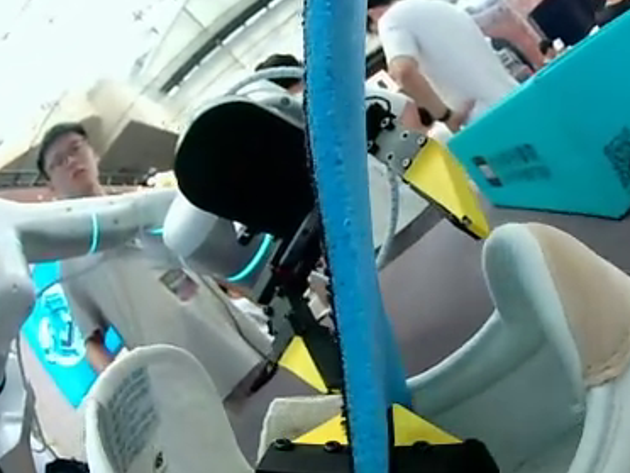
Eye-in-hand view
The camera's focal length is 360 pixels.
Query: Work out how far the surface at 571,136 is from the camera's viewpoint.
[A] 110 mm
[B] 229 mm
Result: B
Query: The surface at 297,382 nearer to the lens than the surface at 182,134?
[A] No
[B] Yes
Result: A
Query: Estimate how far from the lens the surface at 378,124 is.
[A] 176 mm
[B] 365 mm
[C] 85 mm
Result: A
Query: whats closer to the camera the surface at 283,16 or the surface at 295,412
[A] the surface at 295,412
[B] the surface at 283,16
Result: A
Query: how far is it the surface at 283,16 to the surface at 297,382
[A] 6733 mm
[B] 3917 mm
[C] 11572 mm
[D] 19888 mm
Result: A
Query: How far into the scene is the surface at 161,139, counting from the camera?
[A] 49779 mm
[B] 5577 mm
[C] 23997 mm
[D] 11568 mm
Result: B
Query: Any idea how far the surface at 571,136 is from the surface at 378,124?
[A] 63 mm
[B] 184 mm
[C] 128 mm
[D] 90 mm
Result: B
